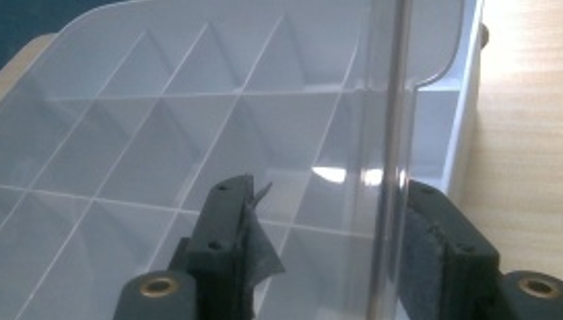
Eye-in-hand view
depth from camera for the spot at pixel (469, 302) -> approximately 7.2 centimetres
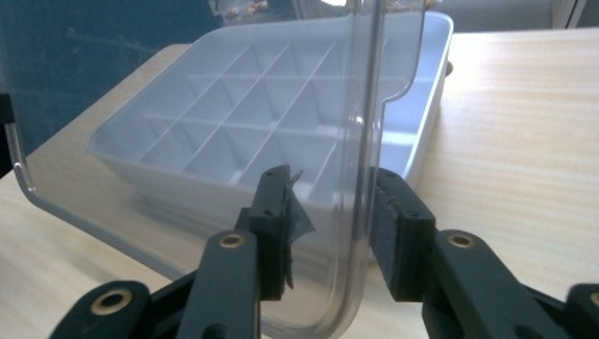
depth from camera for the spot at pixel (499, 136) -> approximately 27.4 centimetres
